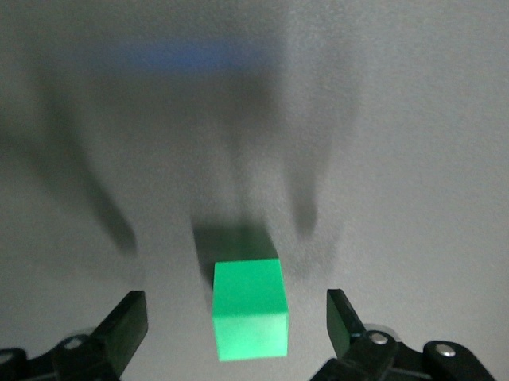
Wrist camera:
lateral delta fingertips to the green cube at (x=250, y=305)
Right 0.7 centimetres
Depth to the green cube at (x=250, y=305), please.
13.9 centimetres
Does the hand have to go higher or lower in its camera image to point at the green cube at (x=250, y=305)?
Up
